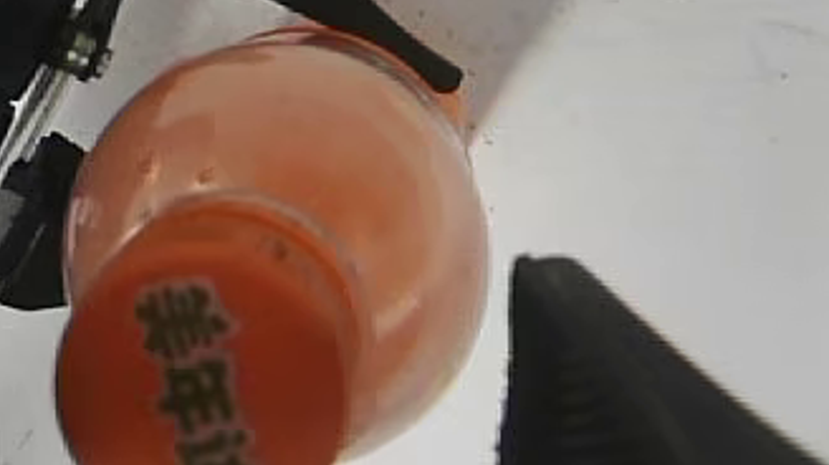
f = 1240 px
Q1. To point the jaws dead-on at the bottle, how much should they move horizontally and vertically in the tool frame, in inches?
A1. Right 0.1 inches, up 0.4 inches

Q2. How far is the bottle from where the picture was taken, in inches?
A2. 4.8 inches

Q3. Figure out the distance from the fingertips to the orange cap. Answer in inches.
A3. 0.3 inches

